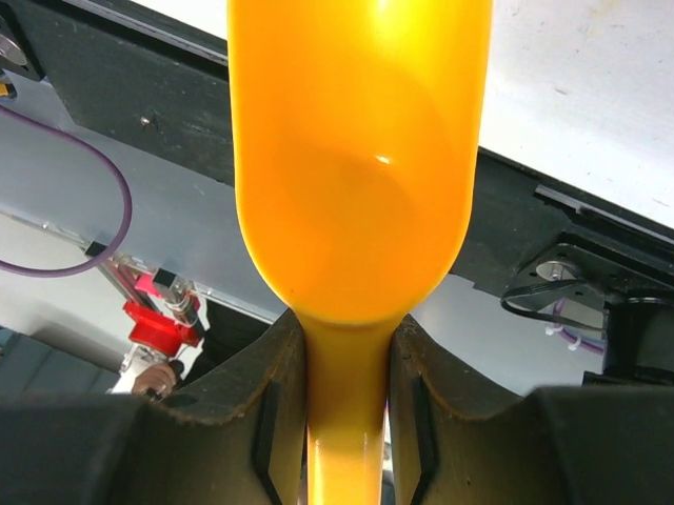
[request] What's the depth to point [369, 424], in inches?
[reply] about 5.0 inches
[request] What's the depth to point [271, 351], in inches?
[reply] about 3.8 inches
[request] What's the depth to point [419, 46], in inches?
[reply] about 3.8 inches
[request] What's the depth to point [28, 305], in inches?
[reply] about 81.5 inches
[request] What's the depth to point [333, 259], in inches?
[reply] about 4.4 inches
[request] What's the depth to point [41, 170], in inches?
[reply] about 22.5 inches
